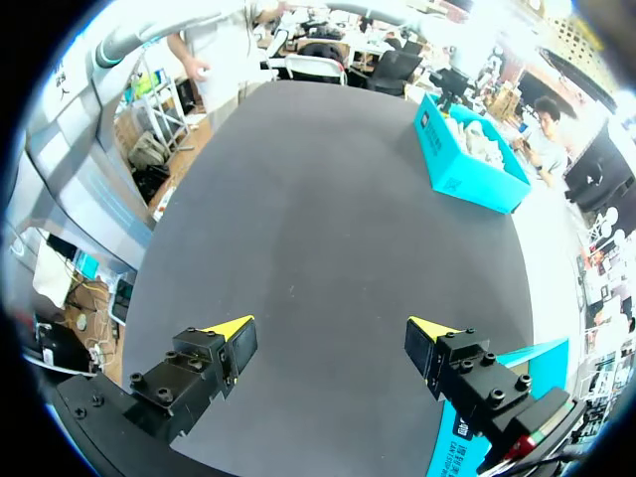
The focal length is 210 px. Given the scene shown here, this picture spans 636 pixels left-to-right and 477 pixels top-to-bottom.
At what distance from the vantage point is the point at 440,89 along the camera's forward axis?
143.7 cm

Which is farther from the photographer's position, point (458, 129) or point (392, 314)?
point (458, 129)

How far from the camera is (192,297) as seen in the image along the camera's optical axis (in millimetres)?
305

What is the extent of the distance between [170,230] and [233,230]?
0.16 metres

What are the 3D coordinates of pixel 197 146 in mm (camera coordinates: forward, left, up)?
(1544, 1294, 940)

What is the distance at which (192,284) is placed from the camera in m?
0.32

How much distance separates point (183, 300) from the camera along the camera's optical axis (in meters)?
0.30

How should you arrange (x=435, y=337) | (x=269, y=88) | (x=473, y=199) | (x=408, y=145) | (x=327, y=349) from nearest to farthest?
(x=435, y=337), (x=327, y=349), (x=473, y=199), (x=408, y=145), (x=269, y=88)

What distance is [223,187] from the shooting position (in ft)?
1.37

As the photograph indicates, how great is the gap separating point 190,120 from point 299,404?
283.9 cm

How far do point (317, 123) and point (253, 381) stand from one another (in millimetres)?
654

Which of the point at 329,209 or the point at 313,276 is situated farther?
the point at 329,209

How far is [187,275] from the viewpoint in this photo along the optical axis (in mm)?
321

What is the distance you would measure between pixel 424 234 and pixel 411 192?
115mm

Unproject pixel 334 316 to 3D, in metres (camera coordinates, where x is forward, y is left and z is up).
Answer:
(0.324, -0.004, -0.117)

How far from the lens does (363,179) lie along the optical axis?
1.524 feet

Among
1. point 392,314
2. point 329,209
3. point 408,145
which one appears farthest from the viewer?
point 408,145

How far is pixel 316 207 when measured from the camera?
0.41 metres

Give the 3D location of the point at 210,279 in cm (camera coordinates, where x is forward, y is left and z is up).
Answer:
(32.5, 21.8, -6.3)

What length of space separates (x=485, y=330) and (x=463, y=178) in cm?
35.4

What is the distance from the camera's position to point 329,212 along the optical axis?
41.3cm

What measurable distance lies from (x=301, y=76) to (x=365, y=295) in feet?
5.11
